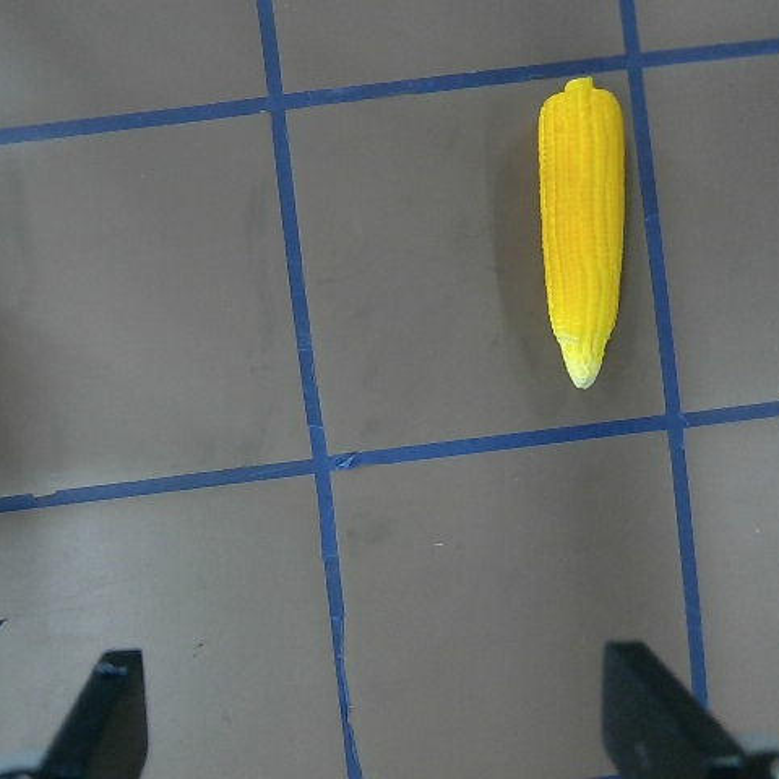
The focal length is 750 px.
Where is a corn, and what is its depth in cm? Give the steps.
Position in the image: (581, 122)
Edges: (581, 78), (581, 388)
Size in the image = 388 - 78 = 310 px
Physical size: about 18.9 cm
Distance = focal length * physical size / size in the image = 750 * 18.9 / 310 = 45.7 cm
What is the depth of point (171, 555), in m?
0.496
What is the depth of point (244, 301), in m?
0.491
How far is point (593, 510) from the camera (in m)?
0.500
